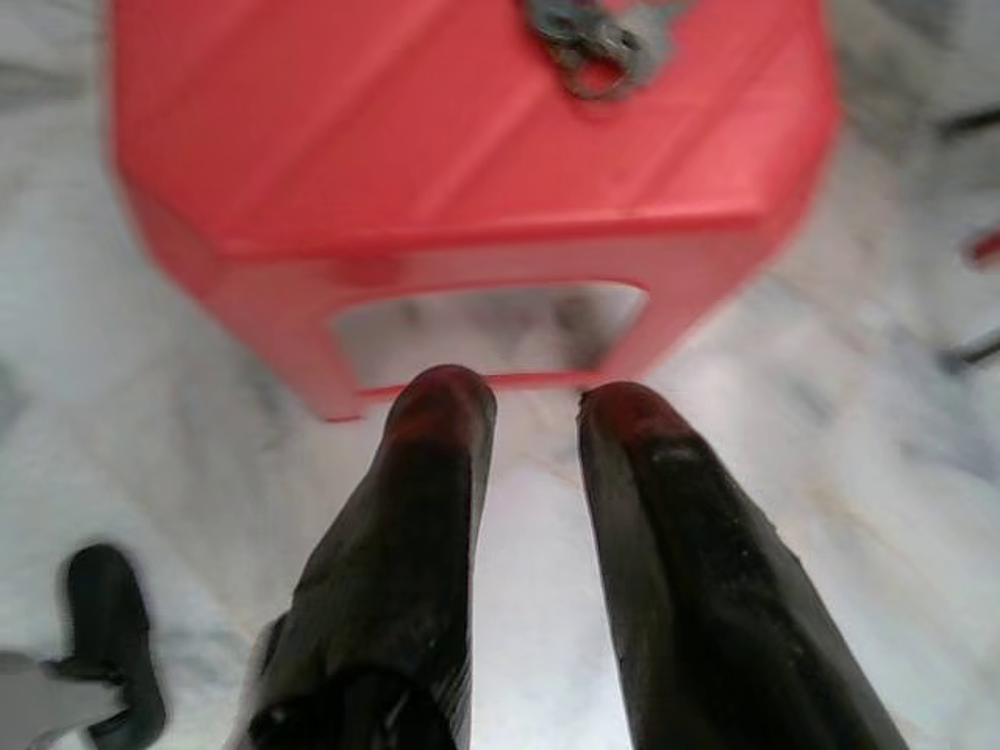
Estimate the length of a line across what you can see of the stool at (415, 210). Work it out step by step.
Actual size ≈ 23.6 cm
Edges: (133, 210), (802, 210)
Size in pixels = 802 - 133 = 669 px
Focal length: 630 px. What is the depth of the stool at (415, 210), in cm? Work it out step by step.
Distance = focal length * actual size / size in pixels = 630 * 23.6 / 669 = 22.2 cm
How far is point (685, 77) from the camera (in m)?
0.220
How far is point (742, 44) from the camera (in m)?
0.223
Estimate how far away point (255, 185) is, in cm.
21.0
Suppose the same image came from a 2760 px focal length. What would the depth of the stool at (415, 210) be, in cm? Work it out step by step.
Distance = focal length * actual size / size in pixels = 2760 * 23.6 / 669 = 97.4 cm
